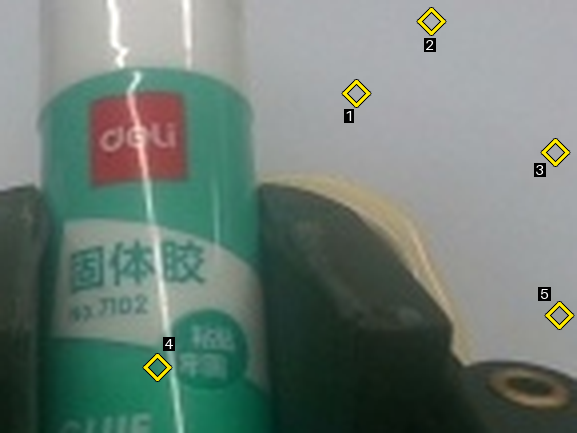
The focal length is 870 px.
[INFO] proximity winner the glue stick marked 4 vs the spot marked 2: the glue stick marked 4
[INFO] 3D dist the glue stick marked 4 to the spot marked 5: 171mm
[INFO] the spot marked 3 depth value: 270mm
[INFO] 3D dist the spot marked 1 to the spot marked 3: 58mm
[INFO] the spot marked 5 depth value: 240mm
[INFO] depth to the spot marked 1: 277mm
